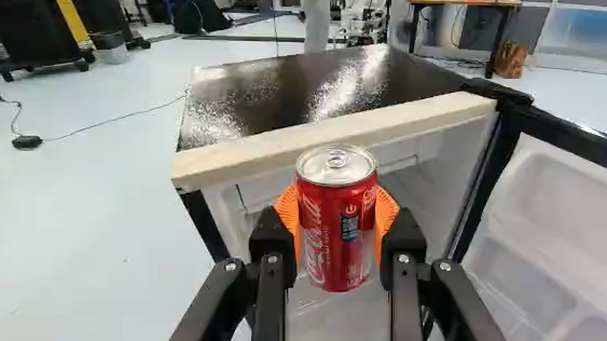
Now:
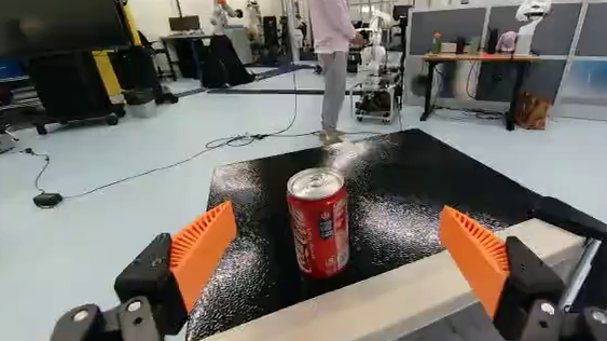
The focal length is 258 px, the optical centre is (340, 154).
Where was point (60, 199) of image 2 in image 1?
[40, 141]
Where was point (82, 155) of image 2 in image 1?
[55, 101]
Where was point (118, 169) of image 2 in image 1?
[95, 114]
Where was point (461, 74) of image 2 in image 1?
[447, 21]
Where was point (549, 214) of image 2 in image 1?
[473, 86]
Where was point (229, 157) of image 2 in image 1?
hidden
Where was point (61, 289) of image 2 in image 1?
[55, 218]
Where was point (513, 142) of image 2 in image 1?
hidden
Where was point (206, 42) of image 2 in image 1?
out of view
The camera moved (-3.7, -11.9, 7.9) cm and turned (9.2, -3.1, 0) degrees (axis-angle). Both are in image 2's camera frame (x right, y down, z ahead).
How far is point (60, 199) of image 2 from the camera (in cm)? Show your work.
Match in image 1: (40, 141)
Lens distortion: too large to triangulate
Depth ≈ 178.5 cm
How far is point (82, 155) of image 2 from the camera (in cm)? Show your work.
Match in image 1: (55, 101)
Lens distortion: too large to triangulate
Depth ≈ 249.4 cm
